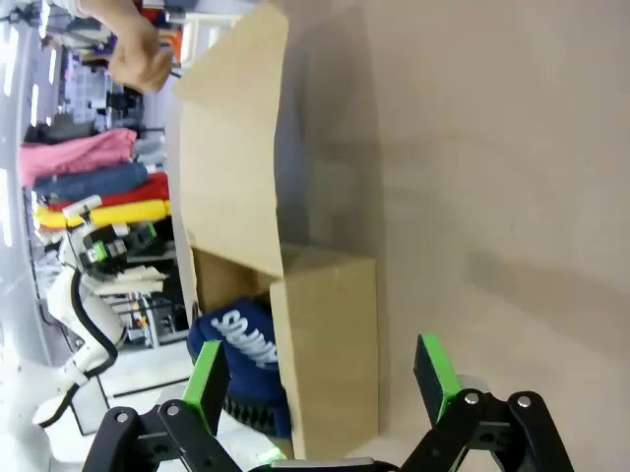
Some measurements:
From the lens, point column 279, row 396 is about 26.2 centimeters away.
The camera is separated from point column 236, row 160 by 27.7 centimeters.
From the lens, point column 472, row 51 is about 18.0 centimeters away.
Point column 416, row 62 is at a depth of 21.6 centimeters.
From the camera's viewpoint, the closer of point column 298, row 216 and point column 543, row 432 is point column 543, row 432.
Measured in 3D, the distance from point column 472, row 51 to point column 279, row 396 is 27.9 centimeters.
Point column 577, row 388 has a depth from the camera of 15.3 centimeters.
